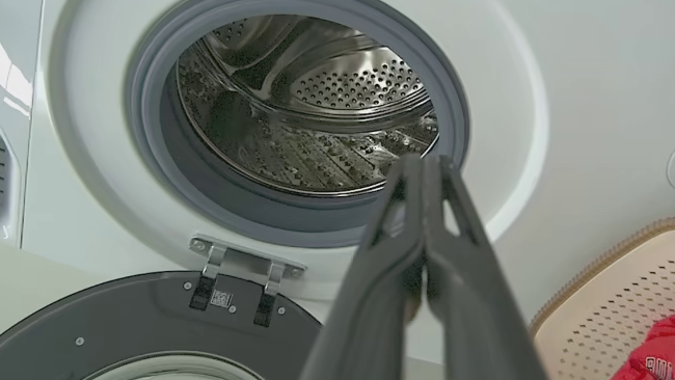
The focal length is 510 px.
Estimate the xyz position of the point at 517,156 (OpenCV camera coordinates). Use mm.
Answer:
(188, -35, 524)

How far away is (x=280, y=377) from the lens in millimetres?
616

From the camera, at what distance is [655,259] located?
0.503 metres

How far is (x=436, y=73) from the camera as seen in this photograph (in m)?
0.465

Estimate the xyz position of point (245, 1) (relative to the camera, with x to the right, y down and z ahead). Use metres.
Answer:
(-0.078, -0.160, 0.439)

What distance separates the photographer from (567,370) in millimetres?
609

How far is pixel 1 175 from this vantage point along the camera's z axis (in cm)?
60.0

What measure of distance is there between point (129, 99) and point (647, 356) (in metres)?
0.613

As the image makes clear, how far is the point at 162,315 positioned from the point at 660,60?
0.571 metres

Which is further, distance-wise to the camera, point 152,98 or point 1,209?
point 1,209

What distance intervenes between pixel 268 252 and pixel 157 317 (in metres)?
0.140

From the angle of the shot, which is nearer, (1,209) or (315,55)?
(1,209)

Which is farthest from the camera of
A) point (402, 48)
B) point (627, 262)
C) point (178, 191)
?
point (178, 191)

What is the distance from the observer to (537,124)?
1.596 feet

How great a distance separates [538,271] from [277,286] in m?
0.326

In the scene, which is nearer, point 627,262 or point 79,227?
point 627,262

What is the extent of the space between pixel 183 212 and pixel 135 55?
0.692 feet

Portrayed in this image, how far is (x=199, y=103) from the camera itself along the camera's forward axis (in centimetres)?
73.6

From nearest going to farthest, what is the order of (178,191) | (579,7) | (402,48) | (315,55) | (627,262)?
(579,7) → (402,48) → (627,262) → (178,191) → (315,55)

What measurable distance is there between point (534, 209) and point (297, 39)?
1.645 feet

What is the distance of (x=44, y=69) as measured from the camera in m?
0.491

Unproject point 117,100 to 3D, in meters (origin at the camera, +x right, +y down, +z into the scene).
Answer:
(-0.211, -0.088, 0.527)

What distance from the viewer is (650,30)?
15.60 inches
